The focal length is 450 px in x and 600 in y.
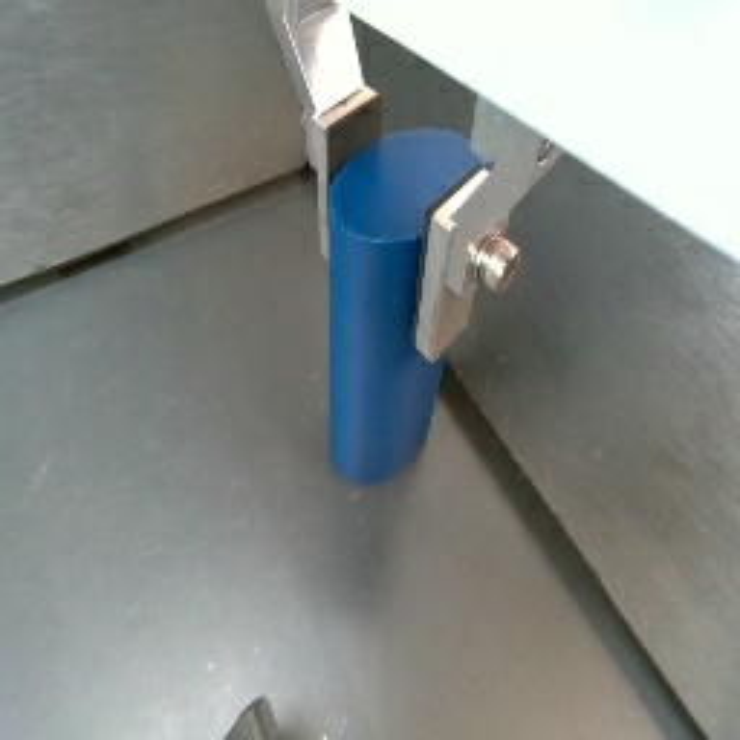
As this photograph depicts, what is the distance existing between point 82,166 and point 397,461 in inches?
8.07

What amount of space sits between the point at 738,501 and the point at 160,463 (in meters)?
0.22

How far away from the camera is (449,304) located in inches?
5.03

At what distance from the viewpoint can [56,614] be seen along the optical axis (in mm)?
166

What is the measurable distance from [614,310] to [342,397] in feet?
0.36

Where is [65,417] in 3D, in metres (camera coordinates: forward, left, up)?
(0.206, 0.136, -0.015)

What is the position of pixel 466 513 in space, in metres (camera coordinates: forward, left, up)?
(0.192, -0.045, -0.045)

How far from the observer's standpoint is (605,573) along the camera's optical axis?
167 millimetres

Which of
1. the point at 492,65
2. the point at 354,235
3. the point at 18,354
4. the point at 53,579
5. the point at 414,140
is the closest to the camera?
the point at 492,65

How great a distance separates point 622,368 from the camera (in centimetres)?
17.3

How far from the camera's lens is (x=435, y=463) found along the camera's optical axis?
0.666ft

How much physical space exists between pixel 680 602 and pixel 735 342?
0.229ft

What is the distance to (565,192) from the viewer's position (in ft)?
0.64

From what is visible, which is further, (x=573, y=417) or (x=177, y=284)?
(x=177, y=284)

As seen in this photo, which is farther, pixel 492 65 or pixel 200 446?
pixel 200 446

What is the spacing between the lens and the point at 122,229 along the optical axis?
0.25m

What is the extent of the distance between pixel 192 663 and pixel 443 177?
0.15 meters

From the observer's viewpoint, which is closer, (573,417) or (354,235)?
(354,235)

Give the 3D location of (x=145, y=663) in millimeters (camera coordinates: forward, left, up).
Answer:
(160, 77, -78)

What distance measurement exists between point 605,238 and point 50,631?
240 millimetres

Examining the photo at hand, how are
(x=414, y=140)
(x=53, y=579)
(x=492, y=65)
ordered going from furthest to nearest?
(x=53, y=579) → (x=414, y=140) → (x=492, y=65)

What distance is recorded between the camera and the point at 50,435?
20.1 centimetres

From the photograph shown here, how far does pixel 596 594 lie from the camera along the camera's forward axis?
0.18m
